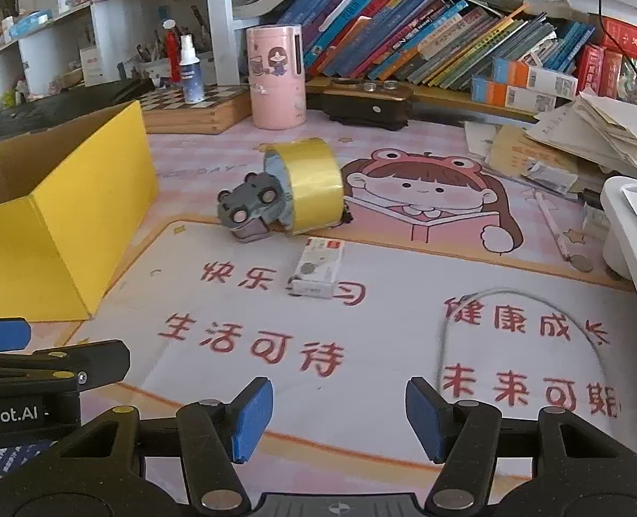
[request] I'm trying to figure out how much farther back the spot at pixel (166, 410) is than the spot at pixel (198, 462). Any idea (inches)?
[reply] 6.2 inches
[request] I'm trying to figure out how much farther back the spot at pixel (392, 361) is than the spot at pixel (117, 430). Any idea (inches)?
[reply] 6.8 inches
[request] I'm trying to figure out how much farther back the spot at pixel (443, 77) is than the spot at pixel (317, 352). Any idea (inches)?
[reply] 15.2 inches
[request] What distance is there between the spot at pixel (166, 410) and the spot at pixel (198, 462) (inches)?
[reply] 7.2 inches
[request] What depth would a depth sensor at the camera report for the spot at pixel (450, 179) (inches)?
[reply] 17.5 inches
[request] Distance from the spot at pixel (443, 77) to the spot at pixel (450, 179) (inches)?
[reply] 12.5 inches
